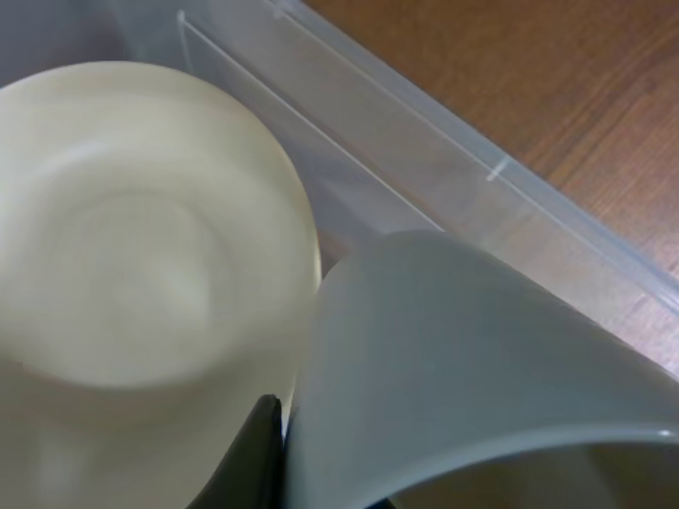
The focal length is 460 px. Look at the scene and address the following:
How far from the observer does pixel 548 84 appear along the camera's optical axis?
29.2cm

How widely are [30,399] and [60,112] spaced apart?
13.5 cm

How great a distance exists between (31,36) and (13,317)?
142 mm

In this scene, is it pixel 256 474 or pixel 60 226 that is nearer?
pixel 256 474

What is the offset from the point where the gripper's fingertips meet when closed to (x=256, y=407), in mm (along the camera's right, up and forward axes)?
(-5, 5, -9)

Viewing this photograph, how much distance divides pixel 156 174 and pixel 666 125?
11.55 inches

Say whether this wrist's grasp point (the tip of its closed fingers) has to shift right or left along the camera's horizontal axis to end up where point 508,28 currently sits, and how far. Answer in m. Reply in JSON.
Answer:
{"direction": "right", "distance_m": 0.116}

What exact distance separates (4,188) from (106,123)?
0.199 ft

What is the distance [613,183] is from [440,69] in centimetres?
12.0

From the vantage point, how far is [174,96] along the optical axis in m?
0.200

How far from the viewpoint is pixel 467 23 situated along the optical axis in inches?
11.85

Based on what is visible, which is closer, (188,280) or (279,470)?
(279,470)

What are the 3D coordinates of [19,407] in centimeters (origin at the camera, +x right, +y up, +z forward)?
(-14.6, -7.0, 19.5)

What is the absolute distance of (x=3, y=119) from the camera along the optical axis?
0.646ft

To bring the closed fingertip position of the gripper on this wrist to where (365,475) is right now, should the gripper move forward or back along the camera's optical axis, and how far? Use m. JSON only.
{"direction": "back", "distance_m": 0.037}

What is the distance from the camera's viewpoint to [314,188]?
0.870 feet

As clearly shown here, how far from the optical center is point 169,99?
202 mm

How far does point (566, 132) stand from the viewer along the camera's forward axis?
28.4cm

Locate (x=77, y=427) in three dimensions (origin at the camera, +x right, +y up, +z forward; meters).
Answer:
(-0.119, -0.079, 0.196)

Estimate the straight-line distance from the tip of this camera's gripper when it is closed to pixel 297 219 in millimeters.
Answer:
101

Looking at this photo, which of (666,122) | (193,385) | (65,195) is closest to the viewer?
(193,385)

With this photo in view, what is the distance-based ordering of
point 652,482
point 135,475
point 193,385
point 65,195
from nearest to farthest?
point 652,482 < point 135,475 < point 193,385 < point 65,195

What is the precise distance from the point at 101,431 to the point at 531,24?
1.108ft

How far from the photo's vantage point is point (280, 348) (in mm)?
185

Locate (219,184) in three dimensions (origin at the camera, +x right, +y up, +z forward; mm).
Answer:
(-57, 33, 214)

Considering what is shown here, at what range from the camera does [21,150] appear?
0.679 ft

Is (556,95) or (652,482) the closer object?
(652,482)
